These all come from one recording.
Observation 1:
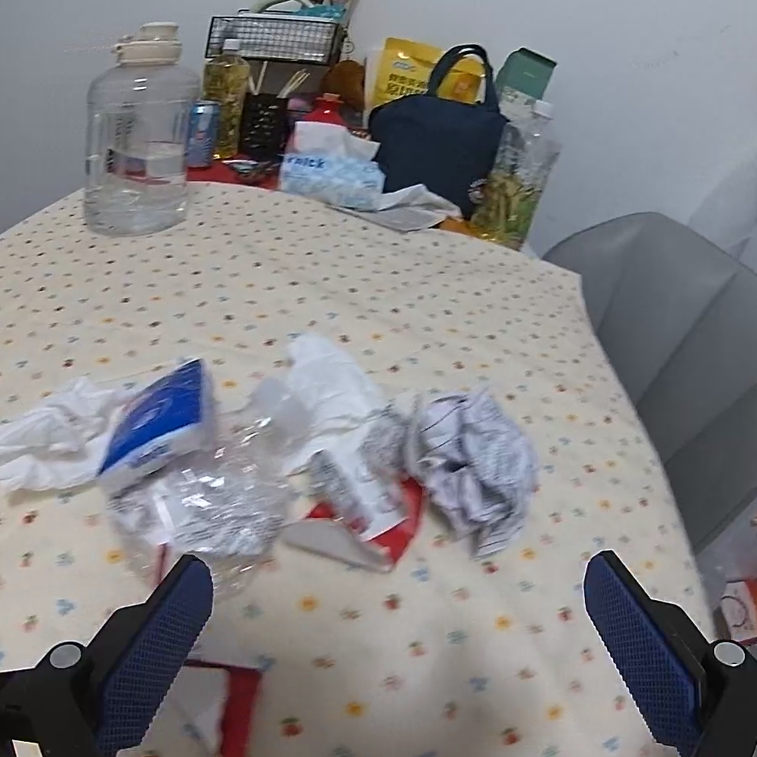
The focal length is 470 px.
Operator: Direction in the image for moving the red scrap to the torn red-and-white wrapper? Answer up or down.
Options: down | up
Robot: up
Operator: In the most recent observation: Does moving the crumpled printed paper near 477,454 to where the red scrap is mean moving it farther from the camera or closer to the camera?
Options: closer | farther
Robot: closer
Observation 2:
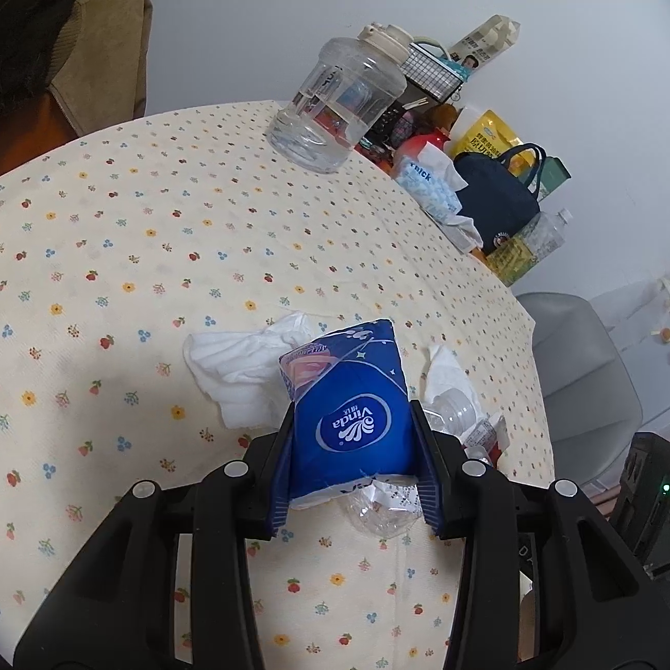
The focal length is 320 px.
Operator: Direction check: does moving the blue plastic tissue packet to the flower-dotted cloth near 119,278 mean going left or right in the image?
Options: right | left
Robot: left
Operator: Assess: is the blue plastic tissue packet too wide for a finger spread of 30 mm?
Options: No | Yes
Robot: Yes
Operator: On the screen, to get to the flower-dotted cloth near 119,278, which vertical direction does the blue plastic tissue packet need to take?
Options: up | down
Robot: up
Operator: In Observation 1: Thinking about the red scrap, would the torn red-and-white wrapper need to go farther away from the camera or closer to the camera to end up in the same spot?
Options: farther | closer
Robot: closer
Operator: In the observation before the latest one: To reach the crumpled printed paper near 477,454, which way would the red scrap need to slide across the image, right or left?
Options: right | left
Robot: right
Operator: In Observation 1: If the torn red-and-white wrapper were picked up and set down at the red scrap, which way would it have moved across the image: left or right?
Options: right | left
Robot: left
